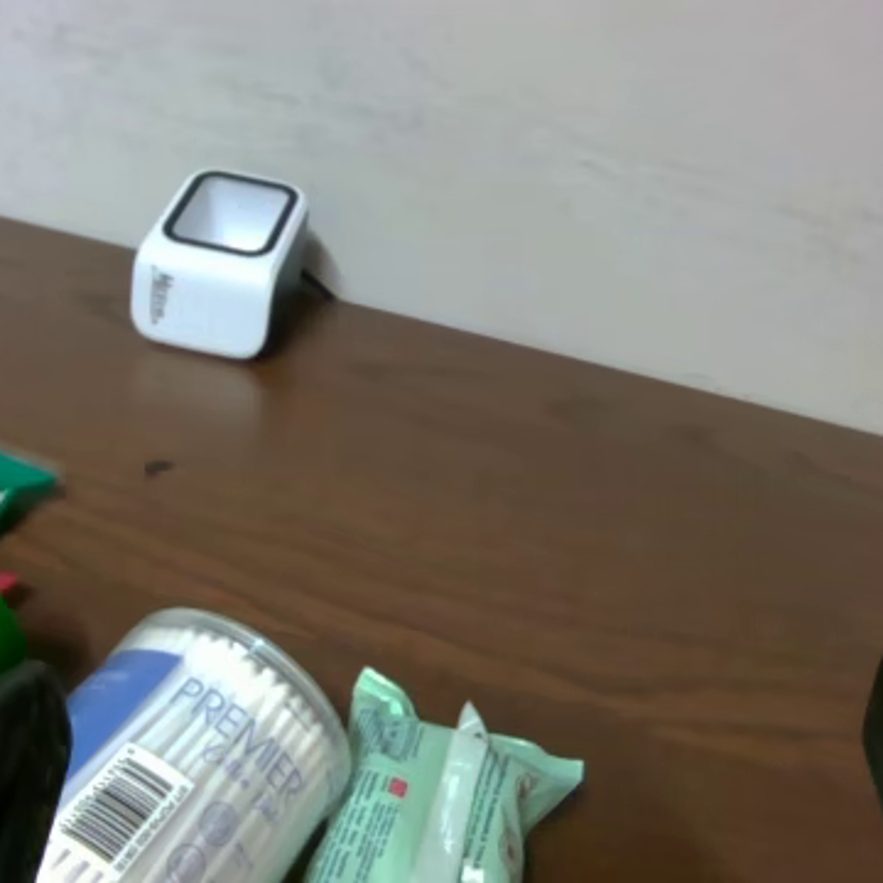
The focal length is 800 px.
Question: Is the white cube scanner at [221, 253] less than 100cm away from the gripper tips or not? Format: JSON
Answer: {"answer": true}

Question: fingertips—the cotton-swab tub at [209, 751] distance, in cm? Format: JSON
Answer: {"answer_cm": 12.1}

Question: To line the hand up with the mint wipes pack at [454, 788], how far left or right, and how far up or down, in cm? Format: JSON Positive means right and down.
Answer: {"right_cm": 0.0, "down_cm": 12.5}

